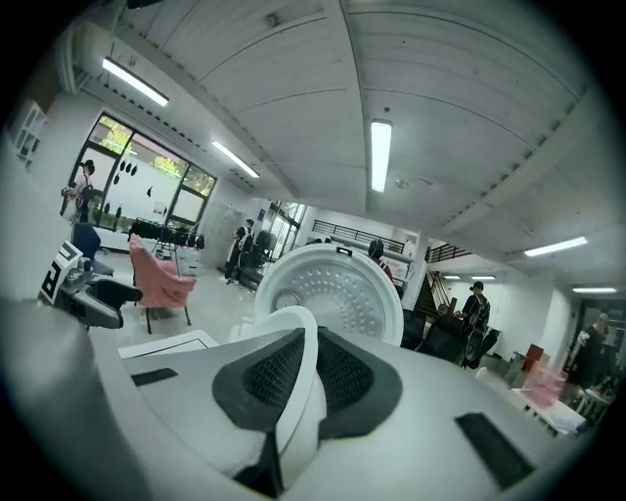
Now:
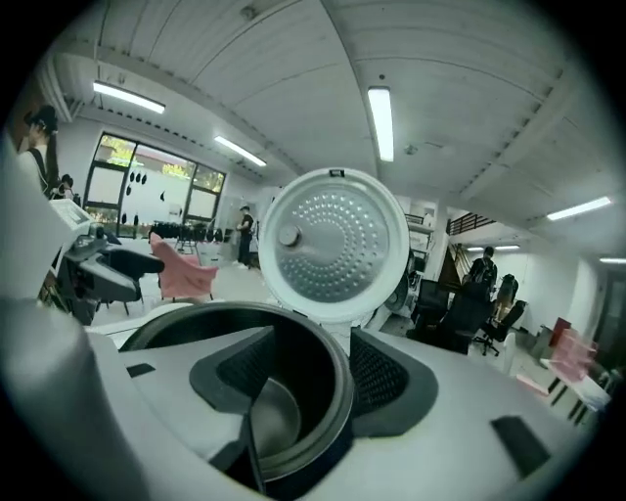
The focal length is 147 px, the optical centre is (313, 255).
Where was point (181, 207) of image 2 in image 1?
[166, 207]
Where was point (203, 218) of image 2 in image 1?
[187, 221]
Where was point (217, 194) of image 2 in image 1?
[205, 198]
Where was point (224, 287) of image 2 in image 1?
[200, 300]
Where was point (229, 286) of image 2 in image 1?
[205, 299]
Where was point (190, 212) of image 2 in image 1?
[174, 213]
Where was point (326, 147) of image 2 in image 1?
[320, 169]
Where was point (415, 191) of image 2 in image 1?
[399, 221]
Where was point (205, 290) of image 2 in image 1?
[181, 302]
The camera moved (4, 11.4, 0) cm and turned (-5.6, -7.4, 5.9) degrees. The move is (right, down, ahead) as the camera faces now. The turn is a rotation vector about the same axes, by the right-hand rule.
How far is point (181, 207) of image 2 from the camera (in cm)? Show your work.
In image 1: (166, 207)
Lens distortion: too large to triangulate
Estimated depth ≈ 301.6 cm
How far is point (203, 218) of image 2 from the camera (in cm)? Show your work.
In image 1: (187, 221)
Lens distortion: too large to triangulate
Estimated depth ≈ 371.4 cm
